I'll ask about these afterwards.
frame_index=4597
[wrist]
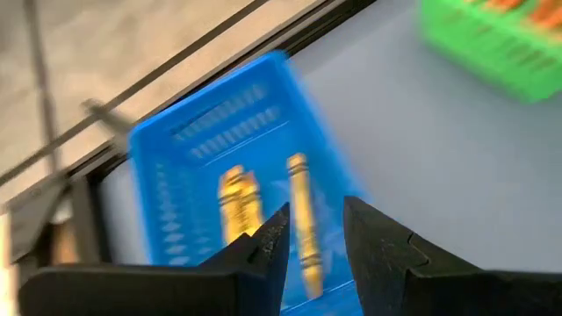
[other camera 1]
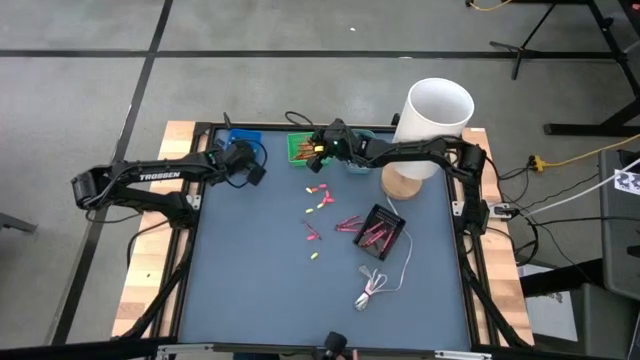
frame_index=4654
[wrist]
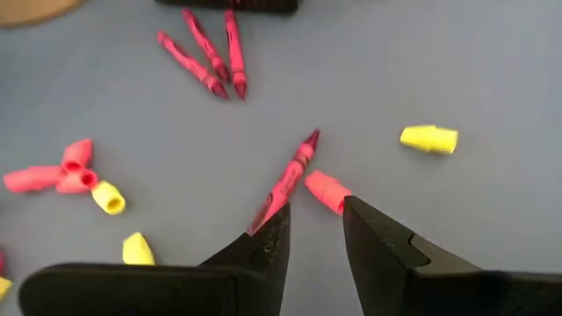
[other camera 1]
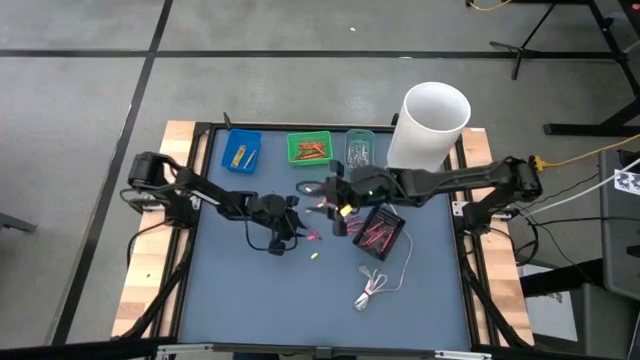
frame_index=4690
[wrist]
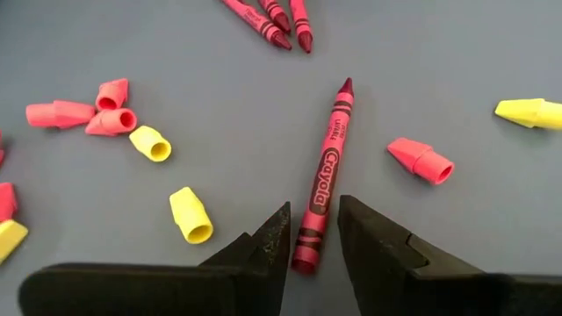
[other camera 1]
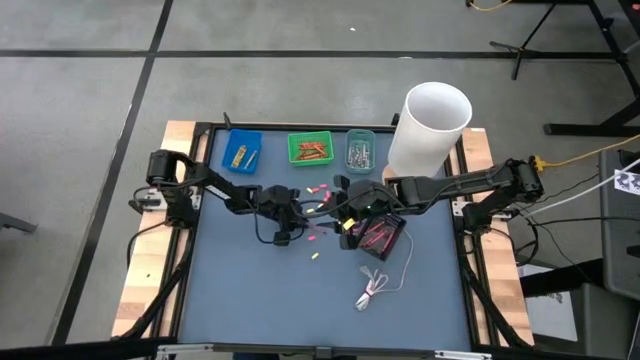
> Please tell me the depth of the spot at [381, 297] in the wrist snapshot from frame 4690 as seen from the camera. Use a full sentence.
The spot at [381, 297] in the wrist snapshot from frame 4690 sits 6.8 cm from the camera.
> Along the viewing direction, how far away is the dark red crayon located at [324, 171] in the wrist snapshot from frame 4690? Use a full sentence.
The distance from the camera to the dark red crayon located at [324, 171] in the wrist snapshot from frame 4690 is 10.2 cm.
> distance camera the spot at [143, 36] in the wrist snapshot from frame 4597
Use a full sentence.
The distance from the camera to the spot at [143, 36] in the wrist snapshot from frame 4597 is 165.1 cm.
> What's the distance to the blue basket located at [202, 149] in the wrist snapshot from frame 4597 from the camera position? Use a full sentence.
From where the picture was taken, the blue basket located at [202, 149] in the wrist snapshot from frame 4597 is about 21.8 cm away.
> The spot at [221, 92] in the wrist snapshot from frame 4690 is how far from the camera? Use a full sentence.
The spot at [221, 92] in the wrist snapshot from frame 4690 is at a depth of 12.6 cm.
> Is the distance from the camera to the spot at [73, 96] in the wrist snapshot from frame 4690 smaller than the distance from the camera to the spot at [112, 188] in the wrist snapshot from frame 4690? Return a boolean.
false
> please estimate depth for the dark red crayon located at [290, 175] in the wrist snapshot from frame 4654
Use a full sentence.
The picture puts the dark red crayon located at [290, 175] in the wrist snapshot from frame 4654 at a depth of 14.0 cm.
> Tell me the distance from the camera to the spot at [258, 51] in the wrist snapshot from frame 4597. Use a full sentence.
From where the picture was taken, the spot at [258, 51] in the wrist snapshot from frame 4597 is about 24.2 cm away.
